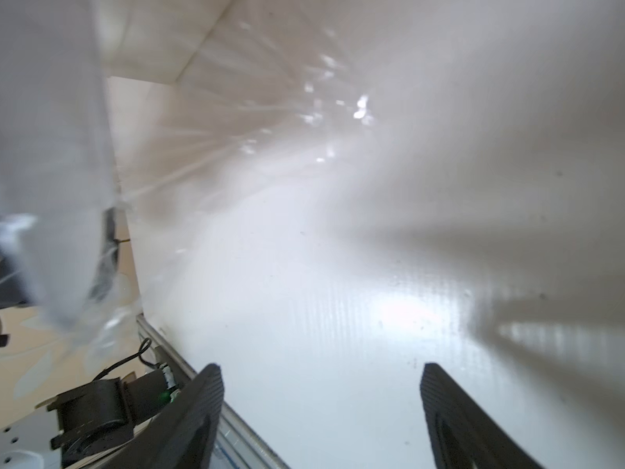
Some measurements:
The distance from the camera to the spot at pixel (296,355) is 0.186 m.
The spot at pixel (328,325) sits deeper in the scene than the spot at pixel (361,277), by 0.023 m.
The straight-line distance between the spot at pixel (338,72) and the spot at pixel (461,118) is 0.061 m.
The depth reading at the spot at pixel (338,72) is 0.124 m.
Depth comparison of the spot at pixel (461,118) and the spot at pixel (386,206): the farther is the spot at pixel (386,206).
